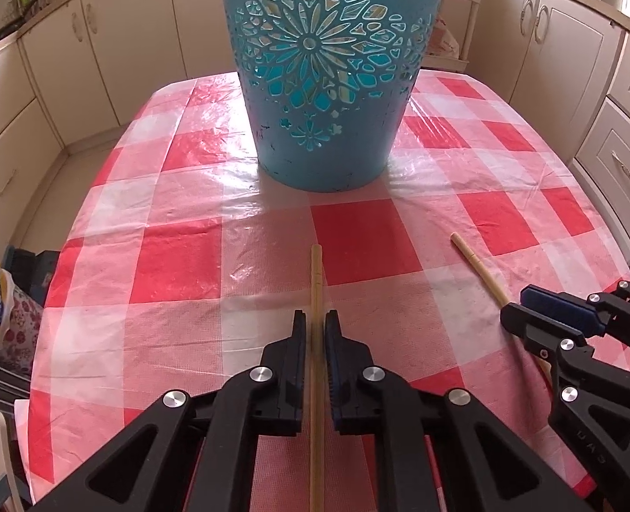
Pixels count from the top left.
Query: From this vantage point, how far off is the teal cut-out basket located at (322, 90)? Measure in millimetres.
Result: ~116 millimetres.
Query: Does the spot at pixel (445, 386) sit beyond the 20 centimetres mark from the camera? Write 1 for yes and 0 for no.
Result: 0
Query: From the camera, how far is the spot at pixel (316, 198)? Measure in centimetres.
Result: ~17.8 centimetres.
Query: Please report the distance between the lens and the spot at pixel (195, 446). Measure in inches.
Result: ~2.4 inches.
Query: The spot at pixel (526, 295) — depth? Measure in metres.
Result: ~0.128 metres.
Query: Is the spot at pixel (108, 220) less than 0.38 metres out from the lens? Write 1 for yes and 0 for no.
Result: 1
